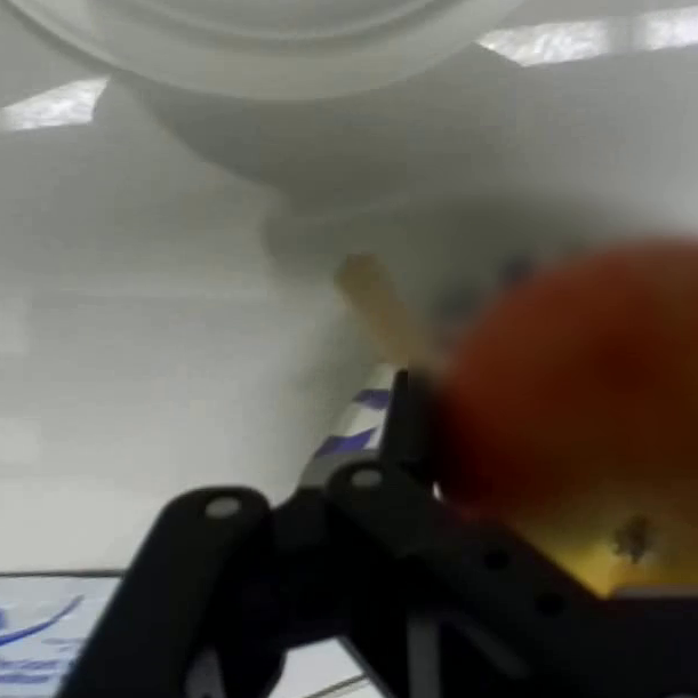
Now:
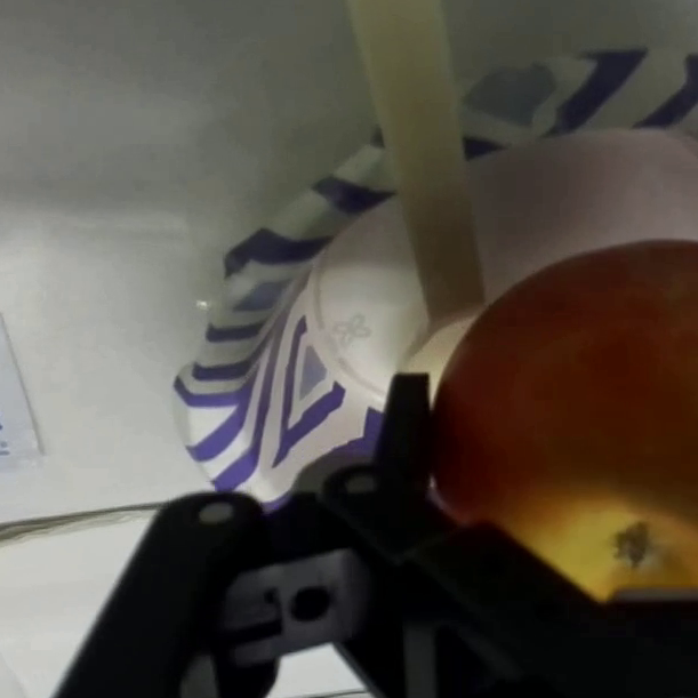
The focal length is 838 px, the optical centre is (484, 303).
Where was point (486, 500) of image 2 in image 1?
moved
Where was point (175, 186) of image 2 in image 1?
[273, 432]
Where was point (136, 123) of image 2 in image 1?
[239, 398]
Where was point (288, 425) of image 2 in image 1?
hidden
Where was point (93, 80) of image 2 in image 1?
[207, 379]
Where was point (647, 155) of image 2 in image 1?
hidden
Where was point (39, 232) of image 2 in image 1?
hidden
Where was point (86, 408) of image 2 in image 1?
hidden
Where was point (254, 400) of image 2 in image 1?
hidden
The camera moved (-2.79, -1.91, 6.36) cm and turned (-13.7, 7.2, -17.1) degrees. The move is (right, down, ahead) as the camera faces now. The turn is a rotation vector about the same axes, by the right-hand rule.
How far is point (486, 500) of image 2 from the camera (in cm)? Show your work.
Same point in image 1: it moved, so can't triangulate
Estimated depth ≈ 13.5 cm
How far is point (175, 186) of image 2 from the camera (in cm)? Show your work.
Same point in image 1: (273, 432)
Lens distortion: small
With the camera's turn undone = (273, 432) rotated by (13.7, -7.2, 17.1) degrees = (158, 147)
Parallax in y = 147 - 186 = -39 px
Pixels from centre = 147 - 303 = -156 px
Depth = (focal length · move down - pixels from centre · move ahead) / parallax = (838 · (-1.91) - (-156) · 6.36) / (-39) = (-1600.58 - (-992.16)) / (-39) = -608.42 / (-39) = 15.6 cm
